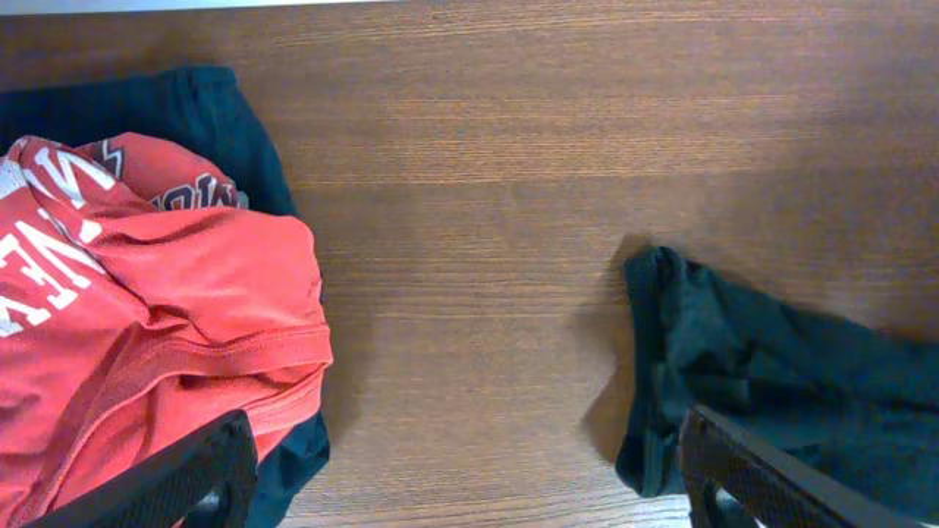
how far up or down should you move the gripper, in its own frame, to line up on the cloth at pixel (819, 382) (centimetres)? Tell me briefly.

Move the gripper 15.5 cm down.

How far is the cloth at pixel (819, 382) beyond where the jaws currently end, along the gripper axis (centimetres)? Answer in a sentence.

The axial distance from the jaws to the cloth at pixel (819, 382) is 20.1 cm.

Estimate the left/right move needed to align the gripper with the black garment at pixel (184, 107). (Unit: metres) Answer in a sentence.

The TCP must translate sideways to align with the black garment at pixel (184, 107), by 0.198 m left.

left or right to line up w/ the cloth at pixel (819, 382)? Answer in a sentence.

From the hand's current position, the cloth at pixel (819, 382) is to the right.

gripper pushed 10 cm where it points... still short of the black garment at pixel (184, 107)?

Yes.

